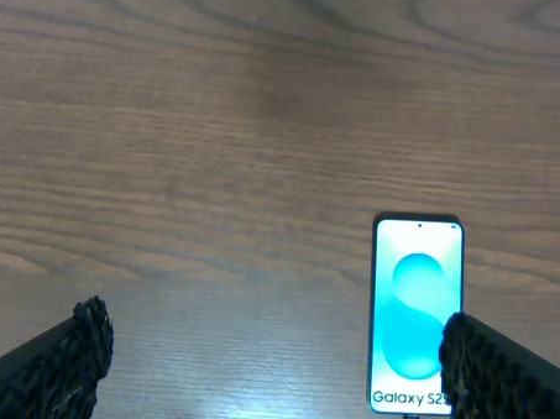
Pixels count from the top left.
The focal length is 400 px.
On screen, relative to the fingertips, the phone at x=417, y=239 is higher.
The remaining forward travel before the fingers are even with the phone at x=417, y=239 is 212mm.
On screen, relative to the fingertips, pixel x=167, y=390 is lower.
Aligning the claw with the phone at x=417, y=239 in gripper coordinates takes 116mm right and 104mm down.
